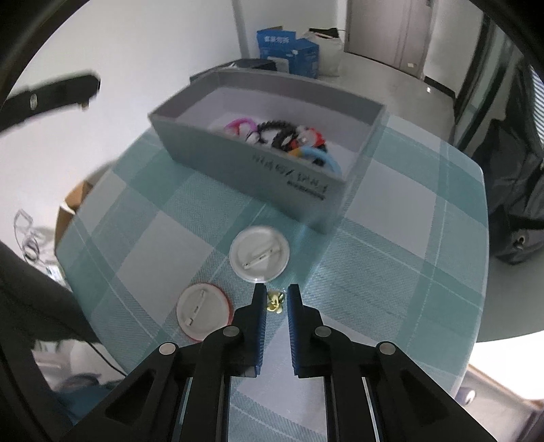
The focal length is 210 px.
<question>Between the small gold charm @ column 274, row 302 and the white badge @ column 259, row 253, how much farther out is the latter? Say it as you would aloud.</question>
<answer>two centimetres</answer>
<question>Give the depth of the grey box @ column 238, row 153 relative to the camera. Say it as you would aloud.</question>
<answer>twelve centimetres</answer>
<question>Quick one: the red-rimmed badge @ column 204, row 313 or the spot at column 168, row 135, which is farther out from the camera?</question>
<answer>the spot at column 168, row 135</answer>
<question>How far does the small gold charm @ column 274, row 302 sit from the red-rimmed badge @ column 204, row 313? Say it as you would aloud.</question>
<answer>five centimetres</answer>
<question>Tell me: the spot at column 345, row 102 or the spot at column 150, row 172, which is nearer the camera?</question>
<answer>the spot at column 345, row 102</answer>
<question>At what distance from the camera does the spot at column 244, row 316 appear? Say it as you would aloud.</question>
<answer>nine centimetres</answer>
